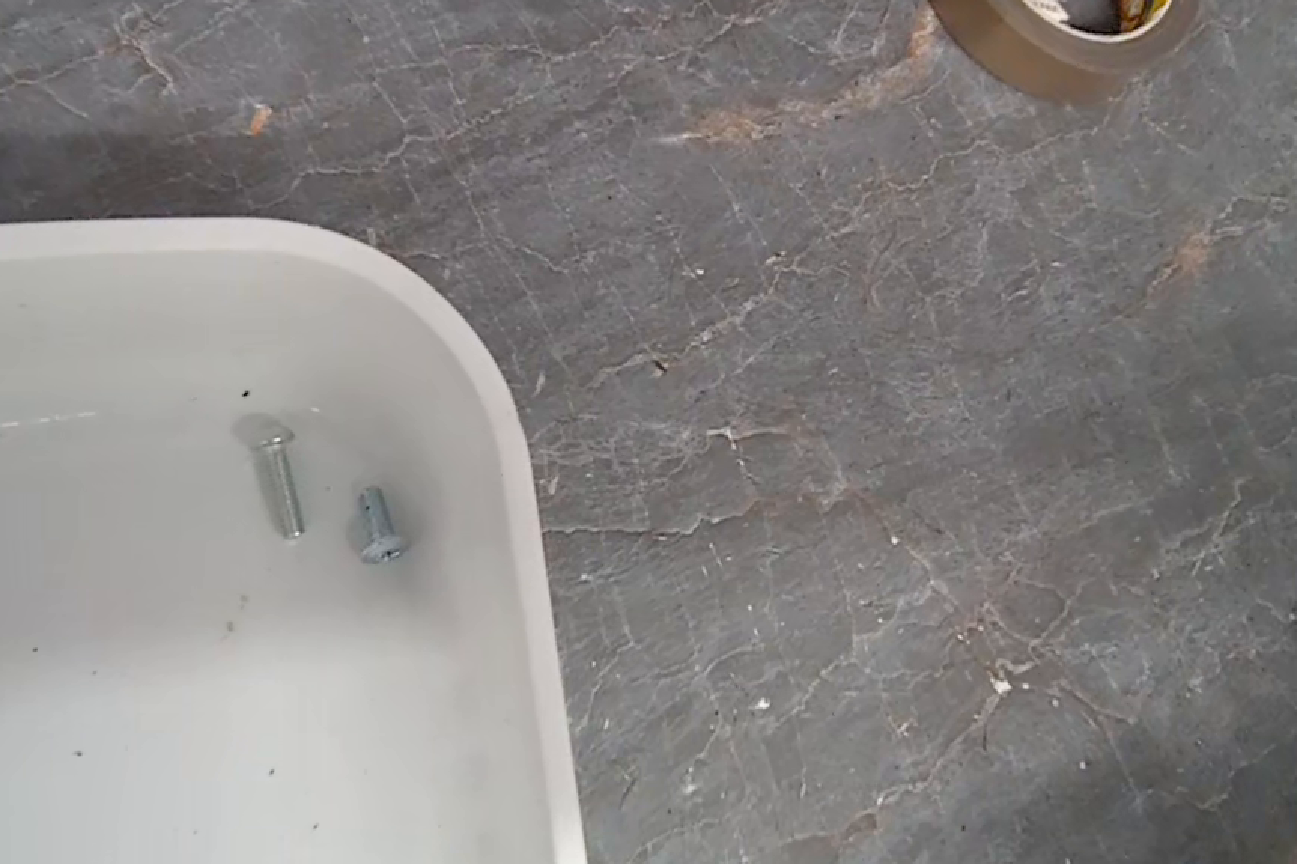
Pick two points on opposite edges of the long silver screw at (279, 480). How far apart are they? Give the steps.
True span ≈ 2.4 cm
Endpoints: (273, 430), (286, 539)
Span in pixels = √((286 − 273)² + (539 − 430)²) = 110 px
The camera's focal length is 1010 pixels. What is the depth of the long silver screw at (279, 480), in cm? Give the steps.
Depth = focal length × true span / span in pixels = 1010 × 2.4 / 110 = 22.0 cm
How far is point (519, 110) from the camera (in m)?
0.27
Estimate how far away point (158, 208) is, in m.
0.24
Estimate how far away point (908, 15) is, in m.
0.32
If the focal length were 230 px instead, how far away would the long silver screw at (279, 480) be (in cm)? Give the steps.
Depth = focal length × true span / span in pixels = 230 × 2.4 / 110 = 5.0 cm
